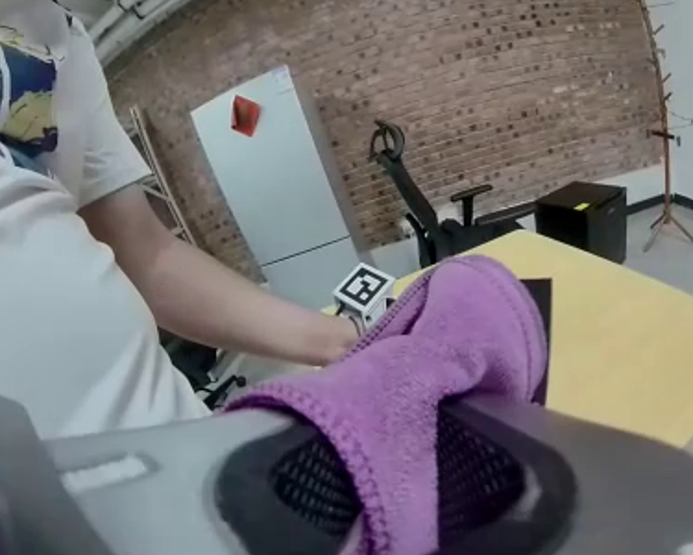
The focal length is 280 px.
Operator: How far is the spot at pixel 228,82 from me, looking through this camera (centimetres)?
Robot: 153.3cm
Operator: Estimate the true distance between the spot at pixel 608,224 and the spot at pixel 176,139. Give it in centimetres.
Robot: 272.6cm
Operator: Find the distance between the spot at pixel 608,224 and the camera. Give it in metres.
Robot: 1.021m
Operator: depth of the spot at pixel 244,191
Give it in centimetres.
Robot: 124.4cm
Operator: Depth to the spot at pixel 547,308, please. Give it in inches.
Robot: 11.3in
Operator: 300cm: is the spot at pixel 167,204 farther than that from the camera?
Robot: No
